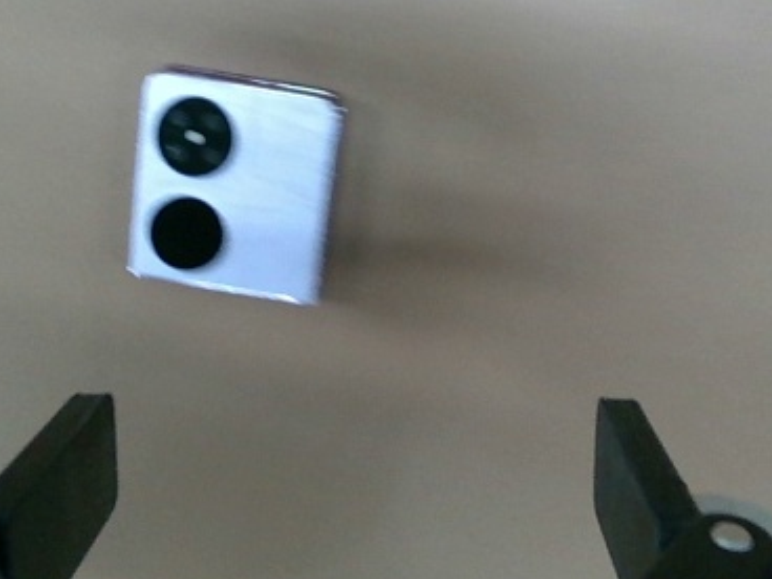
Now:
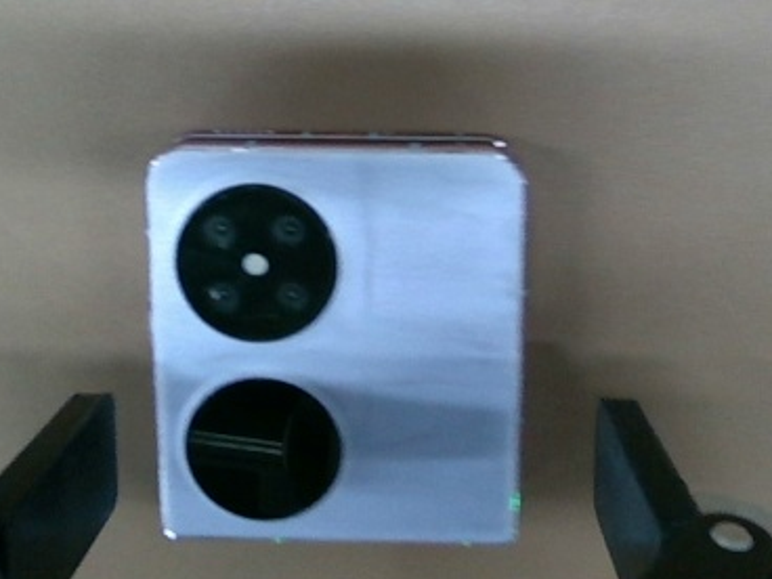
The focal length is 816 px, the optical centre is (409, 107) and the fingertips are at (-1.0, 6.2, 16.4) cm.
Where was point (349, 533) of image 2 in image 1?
[224, 282]
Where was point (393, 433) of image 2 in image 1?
[252, 233]
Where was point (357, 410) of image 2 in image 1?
[236, 219]
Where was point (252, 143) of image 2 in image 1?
[202, 75]
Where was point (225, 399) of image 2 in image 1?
[171, 206]
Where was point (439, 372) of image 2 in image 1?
[280, 206]
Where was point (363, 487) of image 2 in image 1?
[235, 259]
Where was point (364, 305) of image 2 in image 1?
[246, 167]
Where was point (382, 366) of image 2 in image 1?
[252, 198]
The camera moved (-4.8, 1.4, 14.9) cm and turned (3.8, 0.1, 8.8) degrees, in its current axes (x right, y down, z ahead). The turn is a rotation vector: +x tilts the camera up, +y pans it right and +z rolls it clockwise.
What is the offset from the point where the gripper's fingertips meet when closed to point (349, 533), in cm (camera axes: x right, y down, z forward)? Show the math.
In image 1: (224, 282)
Lens distortion: small
With the camera's turn undone = (224, 282) rotated by (-3.8, -0.1, -8.8) degrees = (253, 366)
Shift in y = 366 - 533 = -167 px
Pixels from centre = 366 - 107 = 259 px
Depth = (focal length · move down - pixels from centre · move ahead) / shift = (816 · 1.4 - 259 · 14.9) / (-167) = (1142.4 - 3859.1) / (-167) = -2716.7 / (-167) = 16.3 cm
Right of the camera = (x - centre x) · depth / focal length = (349 - 409) · 16.3 / 816 = -1.2 cm
Down from the camera = (y - centre y) · depth / focal length = (533 - 107) · 16.3 / 816 = 8.5 cm
From the fingertips = (right, down, depth) - fingertips = (-1.2, 8.5, 16.3) - (-1.0, 6.2, 16.4) = (-0.2, 2.3, -0.1) cm
Between the fingers? no
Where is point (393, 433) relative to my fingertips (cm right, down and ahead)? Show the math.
In image 1: (252, 233)
Lens distortion: small
With the camera's turn undone = (252, 233) rotated by (-3.8, -0.1, -8.8) degrees = (274, 312)
Shift in y = 312 - 433 = -121 px
Pixels from centre = 312 - 107 = 205 px
Depth = (focal length · move down - pixels from centre · move ahead) / shift = (816 · 1.4 - 205 · 14.9) / (-121) = (1142.4 - 3054.5) / (-121) = -1912.1 / (-121) = 15.8 cm
Right of the camera = (x - centre x) · depth / focal length = (393 - 409) · 15.8 / 816 = -0.3 cm
Down from the camera = (y - centre y) · depth / focal length = (433 - 107) · 15.8 / 816 = 6.3 cm
From the fingertips = (right, down, depth) - fingertips = (-0.3, 6.3, 15.8) - (-1.0, 6.2, 16.4) = (0.7, 0.1, -0.6) cm
Between the fingers? yes
